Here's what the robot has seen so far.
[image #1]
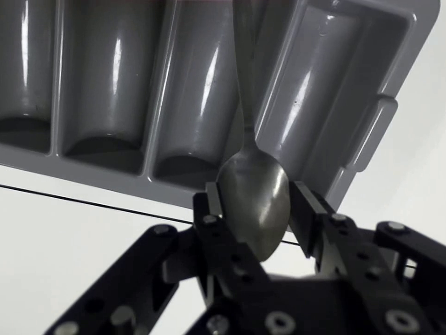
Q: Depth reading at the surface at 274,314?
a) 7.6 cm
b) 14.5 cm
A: a
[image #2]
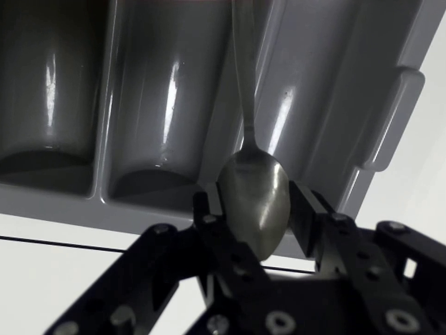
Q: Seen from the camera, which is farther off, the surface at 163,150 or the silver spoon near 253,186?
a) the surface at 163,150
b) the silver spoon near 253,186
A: a
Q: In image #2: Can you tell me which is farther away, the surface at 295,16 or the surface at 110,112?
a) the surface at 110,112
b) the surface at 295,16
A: b
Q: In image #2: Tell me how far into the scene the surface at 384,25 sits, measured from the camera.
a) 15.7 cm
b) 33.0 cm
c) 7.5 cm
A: b
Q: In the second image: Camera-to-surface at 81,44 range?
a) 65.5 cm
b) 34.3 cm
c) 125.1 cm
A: b
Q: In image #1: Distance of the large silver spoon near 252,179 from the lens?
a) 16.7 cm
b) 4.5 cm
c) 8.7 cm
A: a
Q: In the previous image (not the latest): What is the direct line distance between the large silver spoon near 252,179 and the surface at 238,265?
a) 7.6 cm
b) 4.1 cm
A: a
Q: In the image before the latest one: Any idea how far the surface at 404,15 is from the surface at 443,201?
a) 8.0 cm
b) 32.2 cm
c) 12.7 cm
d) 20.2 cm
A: b
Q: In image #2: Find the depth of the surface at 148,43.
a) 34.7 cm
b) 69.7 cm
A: a
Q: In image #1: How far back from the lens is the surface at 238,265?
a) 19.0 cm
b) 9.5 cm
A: b
